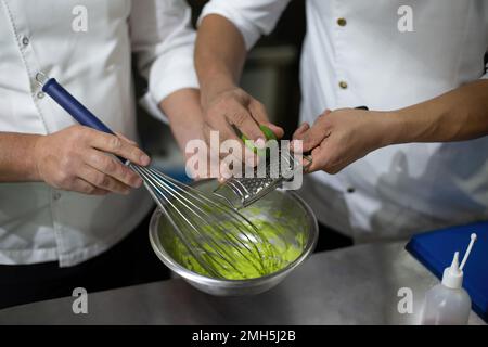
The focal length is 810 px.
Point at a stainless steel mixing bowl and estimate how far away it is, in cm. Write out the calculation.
Pixel: (262, 210)
Edges: (161, 258), (317, 226)
Span in pixels = sqrt((317 - 161)**2 + (258 - 226)**2) = 159 px
True span ~ 21.7 cm
Distance from the camera = focal length * true span / span in pixels = 810 * 21.7 / 159 = 110.5 cm
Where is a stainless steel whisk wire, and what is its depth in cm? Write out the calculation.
Pixel: (185, 205)
Edges: (36, 75), (264, 272)
Span in pixels = sqrt((264 - 36)**2 + (272 - 75)**2) = 301 px
True span ~ 40.2 cm
Distance from the camera = focal length * true span / span in pixels = 810 * 40.2 / 301 = 108.2 cm
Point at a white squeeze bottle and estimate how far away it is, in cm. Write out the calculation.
Pixel: (449, 296)
Edges: (438, 324), (472, 234)
Span in pixels = sqrt((472 - 438)**2 + (324 - 234)**2) = 96 px
True span ~ 11.6 cm
Distance from the camera = focal length * true span / span in pixels = 810 * 11.6 / 96 = 97.9 cm
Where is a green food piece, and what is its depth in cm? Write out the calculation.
Pixel: (267, 136)
Edges: (248, 148), (272, 131)
Span in pixels = sqrt((272 - 248)**2 + (148 - 131)**2) = 29 px
True span ~ 3.9 cm
Distance from the camera = focal length * true span / span in pixels = 810 * 3.9 / 29 = 108.9 cm
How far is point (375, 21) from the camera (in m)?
1.175
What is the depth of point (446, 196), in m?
1.264
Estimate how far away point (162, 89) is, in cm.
126.8
